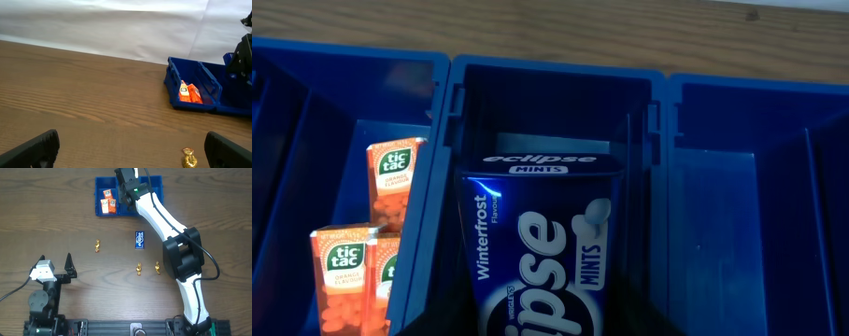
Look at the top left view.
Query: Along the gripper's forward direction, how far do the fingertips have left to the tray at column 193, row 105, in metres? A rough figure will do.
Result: 0.24 metres
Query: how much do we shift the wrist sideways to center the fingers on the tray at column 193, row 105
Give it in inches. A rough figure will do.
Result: Right by 6 inches
